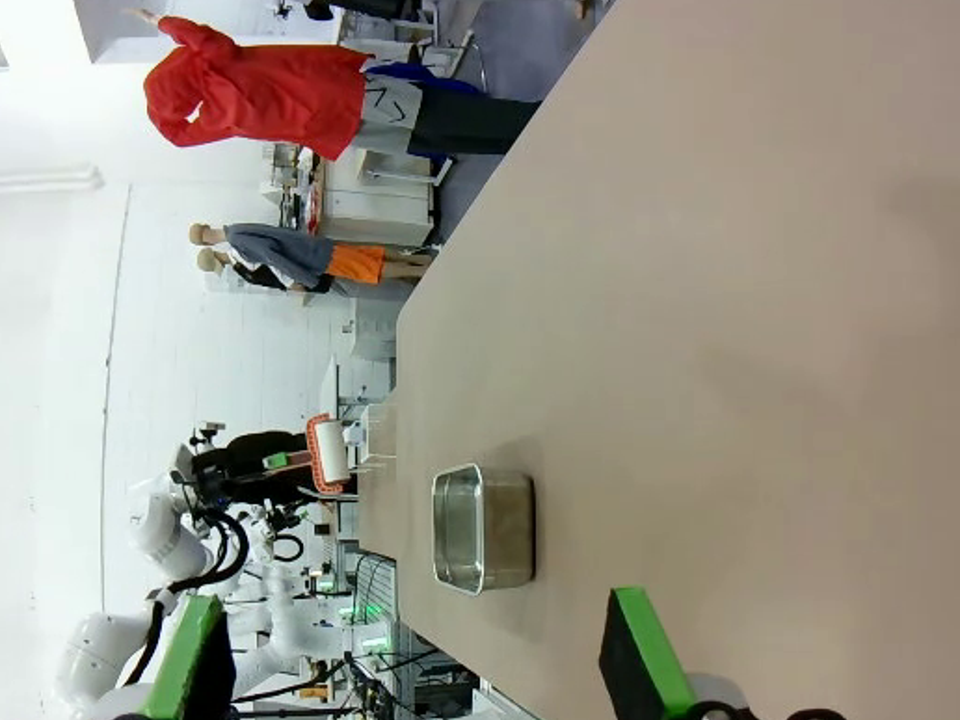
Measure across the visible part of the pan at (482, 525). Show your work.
True size ≈ 11.4 cm
Edges: (483, 467), (483, 592)
Size in pixels = 592 - 467 = 125 px
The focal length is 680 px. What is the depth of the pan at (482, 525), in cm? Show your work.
Depth = focal length * true size / size in pixels = 680 * 11.4 / 125 = 62.0 cm
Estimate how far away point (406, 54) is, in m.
3.65
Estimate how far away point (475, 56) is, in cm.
360.9
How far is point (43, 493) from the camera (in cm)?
448.6
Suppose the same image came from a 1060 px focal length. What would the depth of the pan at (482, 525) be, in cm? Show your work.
Depth = focal length * true size / size in pixels = 1060 * 11.4 / 125 = 96.7 cm
